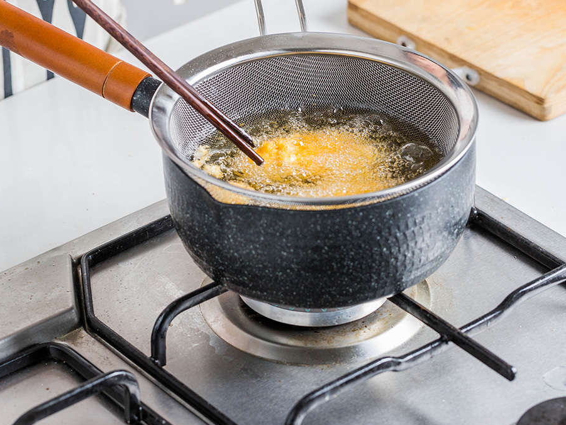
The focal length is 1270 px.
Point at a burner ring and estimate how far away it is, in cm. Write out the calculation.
Position in the image: (312, 339)
Opposite edges: (212, 331), (416, 331)
Size in pixels = 416 − 212 = 204 px
Actual size ≈ 13.6 cm
Distance = focal length × actual size / size in pixels = 1270 × 13.6 / 204 = 84.7 cm
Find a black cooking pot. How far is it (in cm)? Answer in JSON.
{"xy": [273, 222], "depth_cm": 74.5}
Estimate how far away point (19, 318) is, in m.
0.844
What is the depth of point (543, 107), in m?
1.055
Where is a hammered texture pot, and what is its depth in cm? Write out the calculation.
Position in the image: (322, 240)
Opposite edges: (184, 245), (461, 233)
Size in pixels = √((461 − 184)² + (245 − 233)²) = 277 px
Actual size ≈ 16.6 cm
Distance = focal length × actual size / size in pixels = 1270 × 16.6 / 277 = 76.1 cm
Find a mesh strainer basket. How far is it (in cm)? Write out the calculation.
Position in the image: (317, 87)
Opposite edges: (153, 105), (473, 97)
Size in pixels = √((473 − 153)² + (105 − 97)²) = 320 px
Actual size ≈ 22.4 cm
Distance = focal length × actual size / size in pixels = 1270 × 22.4 / 320 = 88.9 cm
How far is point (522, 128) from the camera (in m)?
1.059
